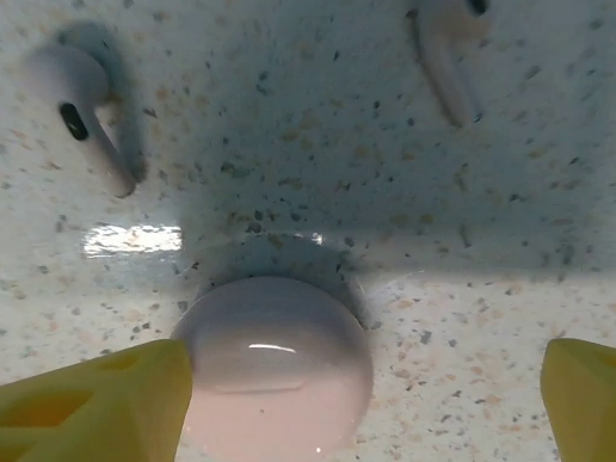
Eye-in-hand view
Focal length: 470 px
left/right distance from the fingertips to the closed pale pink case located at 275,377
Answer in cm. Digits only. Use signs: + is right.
-2.0
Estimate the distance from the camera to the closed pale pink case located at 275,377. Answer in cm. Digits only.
10.1
